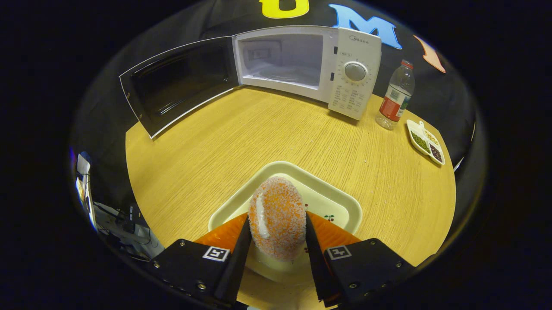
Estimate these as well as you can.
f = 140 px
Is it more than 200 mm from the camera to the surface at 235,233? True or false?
False.

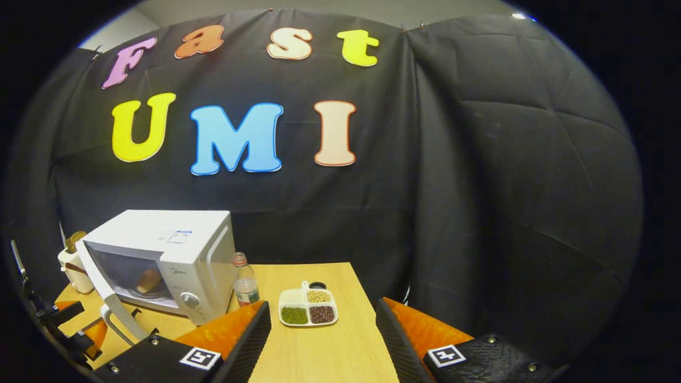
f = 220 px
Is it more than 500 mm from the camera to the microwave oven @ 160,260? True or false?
False.

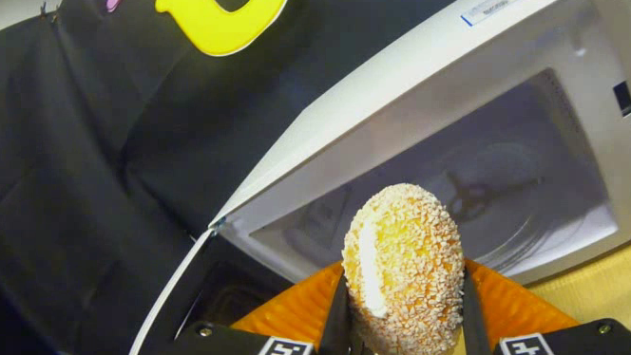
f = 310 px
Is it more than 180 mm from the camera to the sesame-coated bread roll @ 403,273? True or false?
False.

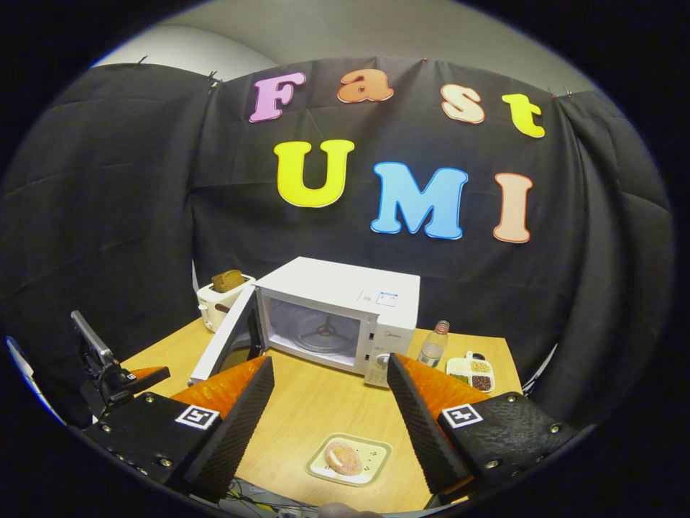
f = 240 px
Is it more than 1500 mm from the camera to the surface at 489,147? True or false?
False.

